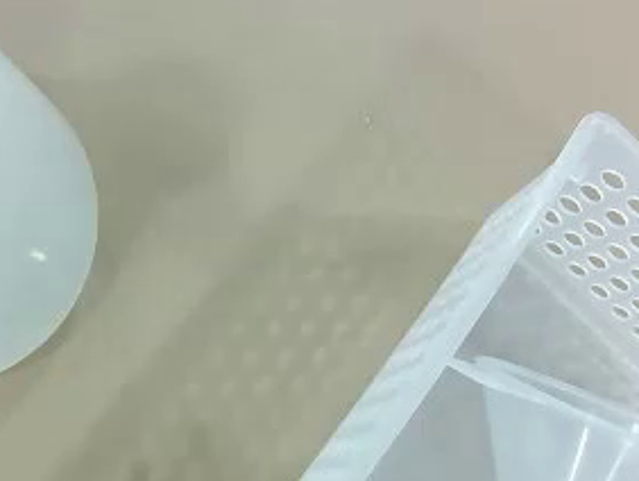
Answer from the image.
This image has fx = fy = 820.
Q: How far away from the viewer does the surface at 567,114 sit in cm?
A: Its depth is about 32.5cm.
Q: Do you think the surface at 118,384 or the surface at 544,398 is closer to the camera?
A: I'd say the surface at 118,384.
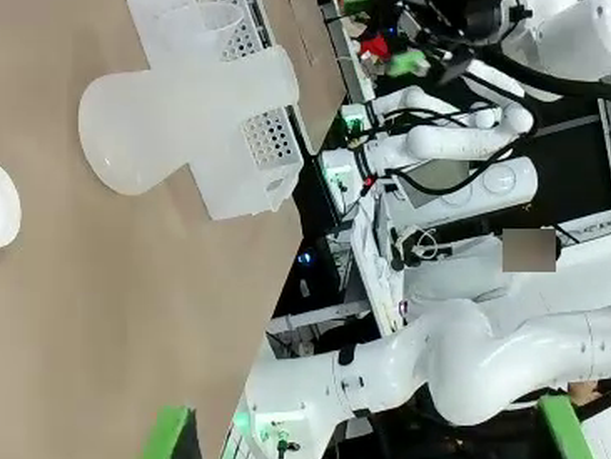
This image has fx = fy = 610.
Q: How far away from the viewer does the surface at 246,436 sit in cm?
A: Its depth is about 85.9cm.
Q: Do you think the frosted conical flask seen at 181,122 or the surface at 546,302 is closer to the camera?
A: I'd say the frosted conical flask seen at 181,122.
